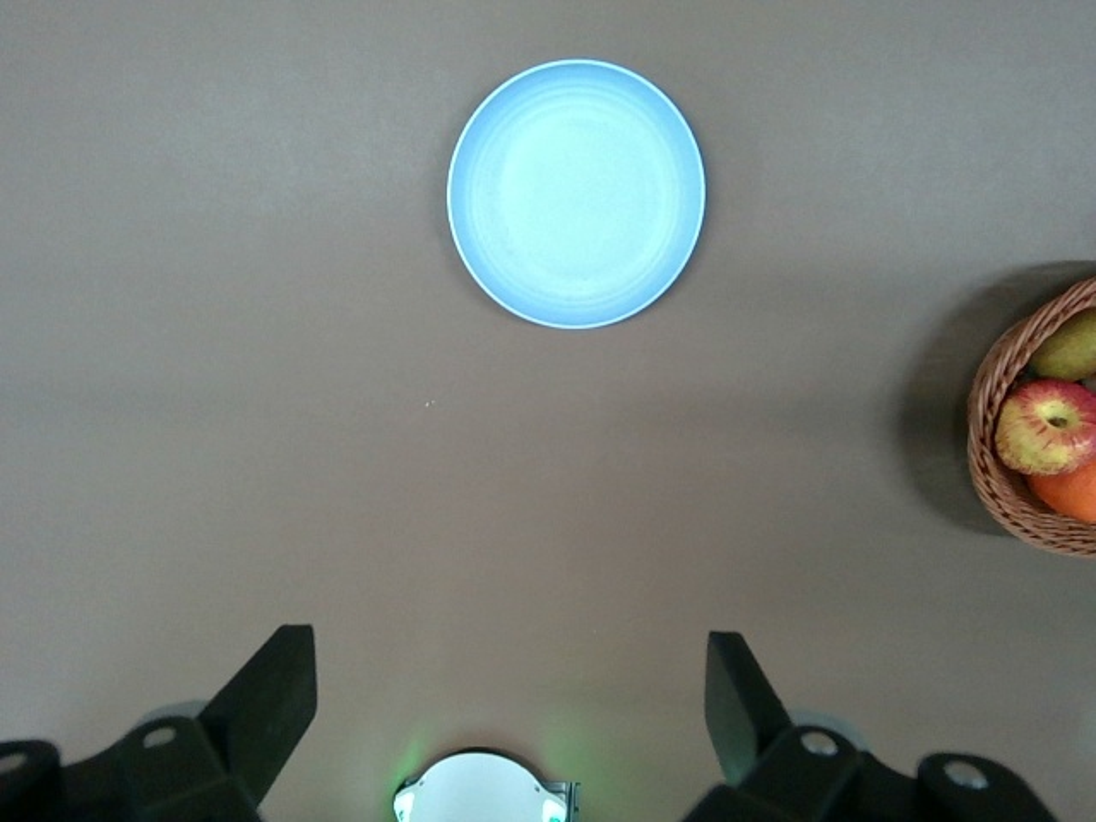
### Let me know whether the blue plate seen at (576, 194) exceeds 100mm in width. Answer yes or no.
yes

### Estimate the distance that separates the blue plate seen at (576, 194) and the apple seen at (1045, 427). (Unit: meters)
It's about 0.397m.

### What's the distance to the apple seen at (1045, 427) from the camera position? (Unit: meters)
The depth is 0.491m.

